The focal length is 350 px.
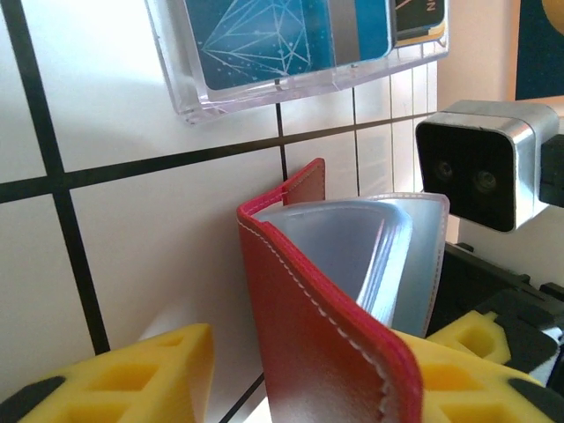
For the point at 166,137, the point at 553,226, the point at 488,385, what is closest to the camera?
the point at 488,385

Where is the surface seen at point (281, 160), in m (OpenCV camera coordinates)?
(0.001, -0.024, 0.161)

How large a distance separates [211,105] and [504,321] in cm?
12.0

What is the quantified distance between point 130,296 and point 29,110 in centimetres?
5.2

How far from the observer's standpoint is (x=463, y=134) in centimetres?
12.3

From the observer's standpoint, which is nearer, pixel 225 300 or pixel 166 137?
pixel 166 137

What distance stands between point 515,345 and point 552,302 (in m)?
0.03

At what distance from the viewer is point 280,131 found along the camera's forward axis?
0.523 feet

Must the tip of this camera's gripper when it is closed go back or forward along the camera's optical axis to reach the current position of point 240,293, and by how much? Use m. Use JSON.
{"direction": "forward", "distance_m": 0.045}

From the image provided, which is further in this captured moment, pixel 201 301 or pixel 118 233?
pixel 201 301

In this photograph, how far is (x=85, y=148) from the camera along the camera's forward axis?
84 mm

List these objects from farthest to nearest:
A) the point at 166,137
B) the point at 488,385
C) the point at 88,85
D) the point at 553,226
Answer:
the point at 553,226 > the point at 166,137 > the point at 88,85 > the point at 488,385

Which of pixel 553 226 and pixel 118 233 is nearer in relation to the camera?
pixel 118 233

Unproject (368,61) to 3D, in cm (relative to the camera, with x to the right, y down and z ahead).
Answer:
(2.6, -4.5, 10.1)

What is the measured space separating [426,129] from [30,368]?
143mm

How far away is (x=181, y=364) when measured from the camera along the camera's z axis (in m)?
0.07

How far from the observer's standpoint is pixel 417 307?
0.377 feet

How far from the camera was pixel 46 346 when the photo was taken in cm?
7.8

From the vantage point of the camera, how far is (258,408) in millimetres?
153

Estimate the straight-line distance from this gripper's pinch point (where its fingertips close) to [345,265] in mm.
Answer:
27

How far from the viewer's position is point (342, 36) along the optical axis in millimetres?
97

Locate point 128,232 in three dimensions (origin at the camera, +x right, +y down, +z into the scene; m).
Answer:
(-0.042, 0.005, 0.095)

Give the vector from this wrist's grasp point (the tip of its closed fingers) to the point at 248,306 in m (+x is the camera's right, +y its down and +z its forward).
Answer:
(-0.014, 0.004, 0.051)

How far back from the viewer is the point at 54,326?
79mm

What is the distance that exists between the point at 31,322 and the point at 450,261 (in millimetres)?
153

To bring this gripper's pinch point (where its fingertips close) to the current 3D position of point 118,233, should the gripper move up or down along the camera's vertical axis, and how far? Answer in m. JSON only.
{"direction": "up", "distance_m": 0.029}

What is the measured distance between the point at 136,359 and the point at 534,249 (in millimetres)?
149
